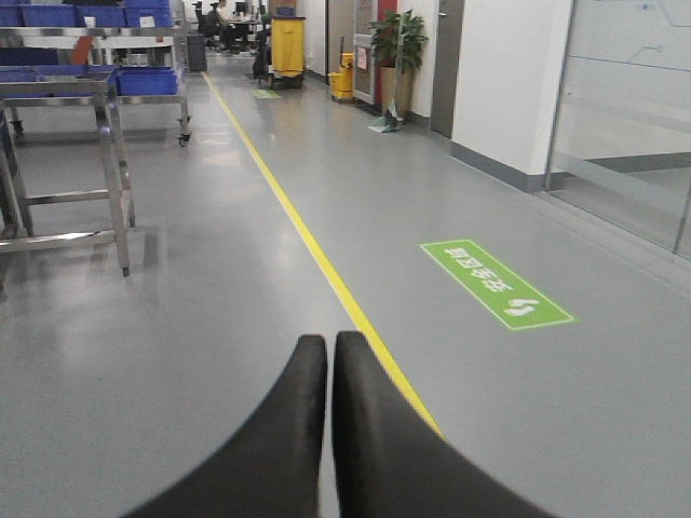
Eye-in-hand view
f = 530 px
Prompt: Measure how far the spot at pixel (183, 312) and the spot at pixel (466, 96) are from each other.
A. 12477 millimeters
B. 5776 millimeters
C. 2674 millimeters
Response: C

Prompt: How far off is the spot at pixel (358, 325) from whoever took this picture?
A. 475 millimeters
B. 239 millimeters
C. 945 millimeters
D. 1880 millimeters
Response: D

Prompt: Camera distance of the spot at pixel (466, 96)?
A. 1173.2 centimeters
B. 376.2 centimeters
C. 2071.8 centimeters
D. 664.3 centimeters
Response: B

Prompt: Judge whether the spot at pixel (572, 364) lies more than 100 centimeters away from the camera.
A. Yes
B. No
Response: A

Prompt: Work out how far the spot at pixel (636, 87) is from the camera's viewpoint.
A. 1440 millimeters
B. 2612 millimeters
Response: B

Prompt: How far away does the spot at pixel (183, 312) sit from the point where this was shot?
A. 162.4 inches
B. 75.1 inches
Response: B

